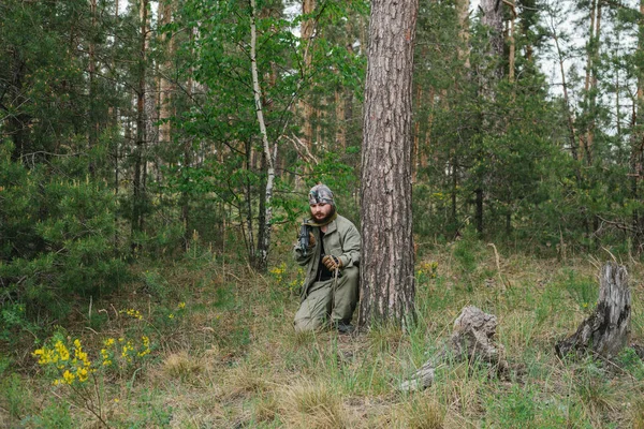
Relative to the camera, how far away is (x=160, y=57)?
24.3ft

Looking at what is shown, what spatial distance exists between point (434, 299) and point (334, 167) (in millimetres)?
2672

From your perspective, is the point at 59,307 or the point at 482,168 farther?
the point at 482,168

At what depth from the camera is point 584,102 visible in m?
7.60

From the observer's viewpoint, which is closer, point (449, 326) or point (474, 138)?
point (449, 326)

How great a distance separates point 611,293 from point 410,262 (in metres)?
1.49

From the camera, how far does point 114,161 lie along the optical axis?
24.3ft

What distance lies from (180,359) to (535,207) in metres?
6.12

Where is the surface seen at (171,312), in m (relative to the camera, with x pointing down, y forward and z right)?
(1.02, 5.25, -1.57)

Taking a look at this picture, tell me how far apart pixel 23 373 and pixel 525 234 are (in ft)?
23.1

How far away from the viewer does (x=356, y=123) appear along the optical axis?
495 inches

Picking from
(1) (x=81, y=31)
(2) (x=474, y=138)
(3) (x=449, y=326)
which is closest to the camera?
(3) (x=449, y=326)

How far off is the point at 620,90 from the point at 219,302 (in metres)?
6.15

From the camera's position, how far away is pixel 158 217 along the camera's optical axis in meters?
7.58

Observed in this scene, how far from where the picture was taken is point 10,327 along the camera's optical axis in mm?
4594

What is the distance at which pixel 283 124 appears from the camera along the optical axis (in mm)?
7777

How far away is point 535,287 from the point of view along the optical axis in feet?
18.2

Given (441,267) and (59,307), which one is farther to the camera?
(441,267)

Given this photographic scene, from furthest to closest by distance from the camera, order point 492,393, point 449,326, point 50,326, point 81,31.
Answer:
1. point 81,31
2. point 50,326
3. point 449,326
4. point 492,393

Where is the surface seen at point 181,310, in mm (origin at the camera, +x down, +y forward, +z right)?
(1026, 5398, -1496)

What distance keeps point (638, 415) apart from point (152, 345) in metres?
3.42

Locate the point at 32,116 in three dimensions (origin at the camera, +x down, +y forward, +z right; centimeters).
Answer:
(-109, 563, -322)

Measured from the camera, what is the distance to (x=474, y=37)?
8.52 m
